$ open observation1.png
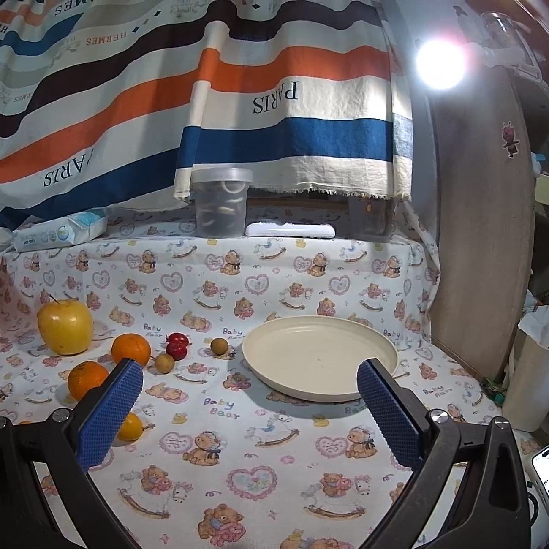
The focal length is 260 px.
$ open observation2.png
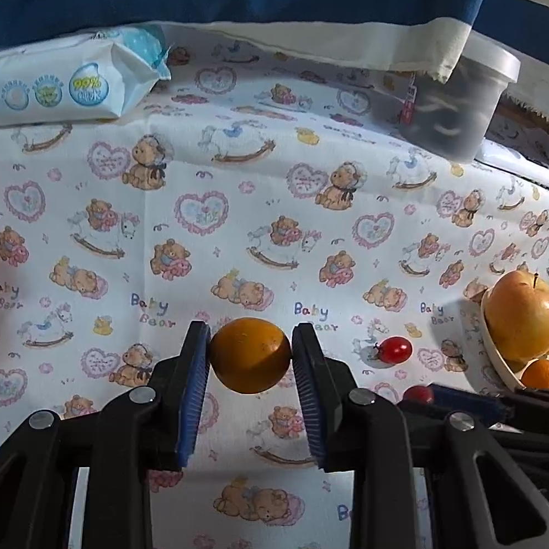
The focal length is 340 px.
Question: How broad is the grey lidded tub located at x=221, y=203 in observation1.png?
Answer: ~8.1 centimeters

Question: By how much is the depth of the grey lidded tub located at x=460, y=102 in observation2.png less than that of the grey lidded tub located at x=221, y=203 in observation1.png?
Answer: 16.0 centimeters

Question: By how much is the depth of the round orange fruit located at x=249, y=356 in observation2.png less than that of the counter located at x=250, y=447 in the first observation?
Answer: 7.8 centimeters

